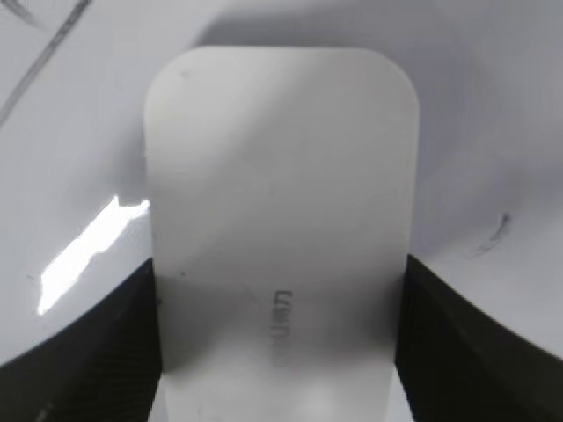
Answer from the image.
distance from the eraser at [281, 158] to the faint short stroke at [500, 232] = 8.9 cm
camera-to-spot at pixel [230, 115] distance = 9.7 cm
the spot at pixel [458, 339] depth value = 7.8 cm
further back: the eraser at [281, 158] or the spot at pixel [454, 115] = The spot at pixel [454, 115]
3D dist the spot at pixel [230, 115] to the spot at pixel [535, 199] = 10.7 cm
